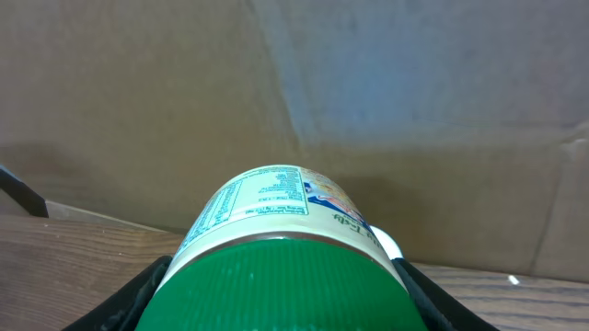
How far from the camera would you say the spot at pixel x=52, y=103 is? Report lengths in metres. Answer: 0.313 metres
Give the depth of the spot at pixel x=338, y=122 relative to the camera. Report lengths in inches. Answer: 7.3 inches
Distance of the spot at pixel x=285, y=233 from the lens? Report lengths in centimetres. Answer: 6.9 centimetres
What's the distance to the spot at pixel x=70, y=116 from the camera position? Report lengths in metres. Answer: 0.315 metres
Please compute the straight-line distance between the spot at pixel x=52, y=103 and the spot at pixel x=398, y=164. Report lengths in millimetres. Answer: 350 millimetres
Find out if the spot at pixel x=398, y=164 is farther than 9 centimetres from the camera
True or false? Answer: true
